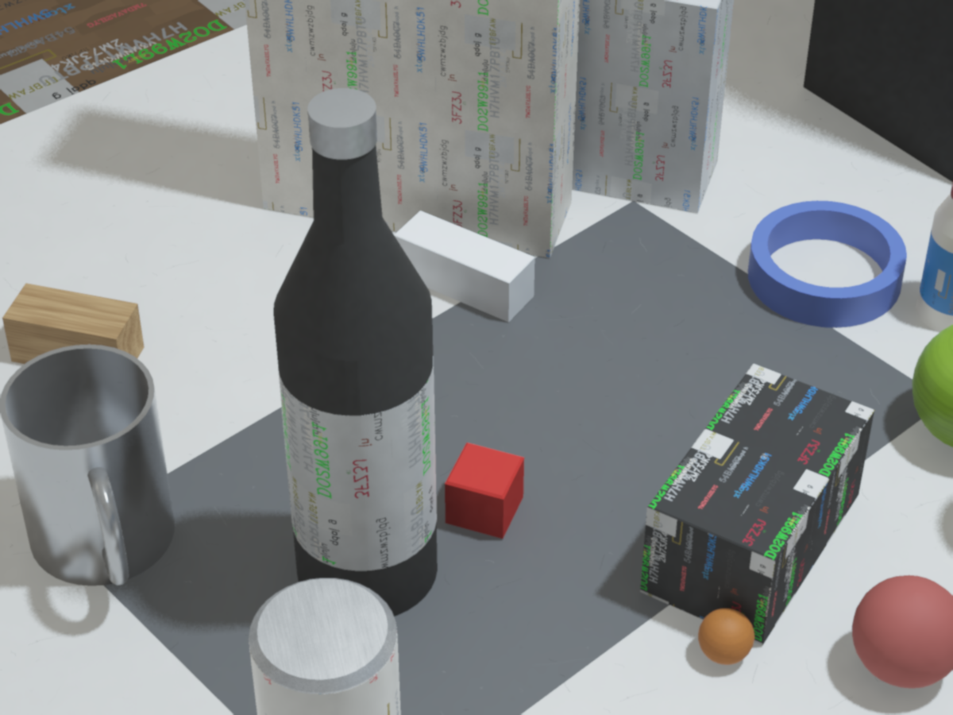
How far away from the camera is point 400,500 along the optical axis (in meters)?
0.995

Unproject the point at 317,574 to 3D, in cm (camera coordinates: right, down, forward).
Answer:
(-8.3, 11.3, 103.6)

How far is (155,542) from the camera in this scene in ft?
3.510

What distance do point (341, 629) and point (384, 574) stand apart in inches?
5.54

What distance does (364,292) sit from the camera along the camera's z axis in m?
0.913

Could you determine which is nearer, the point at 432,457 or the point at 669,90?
the point at 432,457

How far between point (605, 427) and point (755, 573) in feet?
0.589

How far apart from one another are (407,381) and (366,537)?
0.100m

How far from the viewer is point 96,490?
0.997 m

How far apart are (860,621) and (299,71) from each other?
0.486 metres

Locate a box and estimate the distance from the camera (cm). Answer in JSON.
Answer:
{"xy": [755, 500], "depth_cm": 102.0}

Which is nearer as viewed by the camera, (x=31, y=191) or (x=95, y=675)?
(x=95, y=675)

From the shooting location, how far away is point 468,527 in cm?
109.4

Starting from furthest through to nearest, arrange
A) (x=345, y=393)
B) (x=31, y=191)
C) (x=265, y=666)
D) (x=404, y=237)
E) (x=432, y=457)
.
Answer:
(x=31, y=191), (x=404, y=237), (x=432, y=457), (x=345, y=393), (x=265, y=666)

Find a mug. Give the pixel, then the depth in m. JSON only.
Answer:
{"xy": [93, 479], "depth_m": 1.001}

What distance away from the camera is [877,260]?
1.264 meters

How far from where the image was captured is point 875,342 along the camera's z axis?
1211mm

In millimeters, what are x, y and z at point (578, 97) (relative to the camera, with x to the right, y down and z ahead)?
(65, -166, 1272)

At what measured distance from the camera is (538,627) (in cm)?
104.5
